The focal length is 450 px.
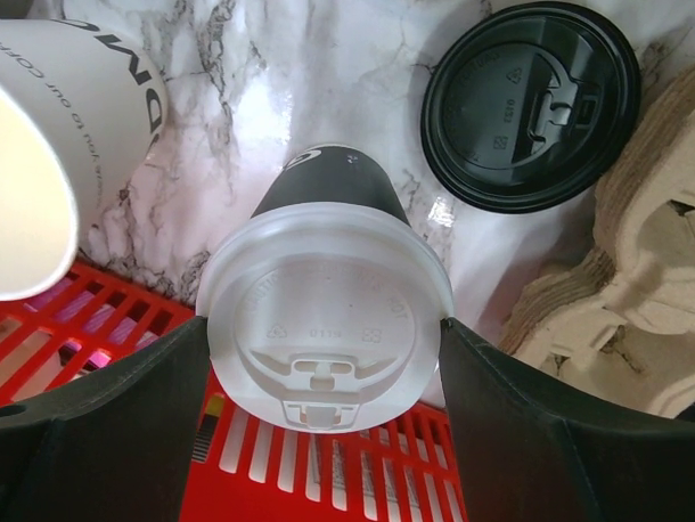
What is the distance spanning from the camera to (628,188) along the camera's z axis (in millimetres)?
179

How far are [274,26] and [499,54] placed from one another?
0.101m

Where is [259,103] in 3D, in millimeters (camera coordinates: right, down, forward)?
(-44, -78, 222)

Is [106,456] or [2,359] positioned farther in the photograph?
[2,359]

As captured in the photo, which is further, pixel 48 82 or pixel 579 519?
pixel 48 82

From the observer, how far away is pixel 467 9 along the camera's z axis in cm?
19.6

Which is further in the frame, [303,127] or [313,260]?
[303,127]

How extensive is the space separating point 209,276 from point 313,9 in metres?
0.137

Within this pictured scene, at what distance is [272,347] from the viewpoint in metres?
0.135

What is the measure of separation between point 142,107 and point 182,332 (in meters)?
0.115

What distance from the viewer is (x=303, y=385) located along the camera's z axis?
0.465 feet

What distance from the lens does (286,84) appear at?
21.7 cm

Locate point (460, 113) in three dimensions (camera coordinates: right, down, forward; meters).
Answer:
(0.053, -0.069, 0.210)

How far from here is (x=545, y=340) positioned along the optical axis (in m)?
0.217

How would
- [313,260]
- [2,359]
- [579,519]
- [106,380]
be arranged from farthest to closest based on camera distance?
[2,359]
[313,260]
[106,380]
[579,519]

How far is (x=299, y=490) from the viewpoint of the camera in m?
0.216

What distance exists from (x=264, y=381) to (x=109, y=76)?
0.129 meters

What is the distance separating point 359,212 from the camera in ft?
0.390

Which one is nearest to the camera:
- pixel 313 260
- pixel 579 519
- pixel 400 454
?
pixel 579 519

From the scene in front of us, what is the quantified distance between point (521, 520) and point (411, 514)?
183mm

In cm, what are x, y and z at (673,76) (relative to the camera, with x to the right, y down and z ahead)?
(15.1, -8.5, 20.7)

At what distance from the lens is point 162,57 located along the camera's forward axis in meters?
0.212

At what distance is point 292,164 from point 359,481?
0.558ft
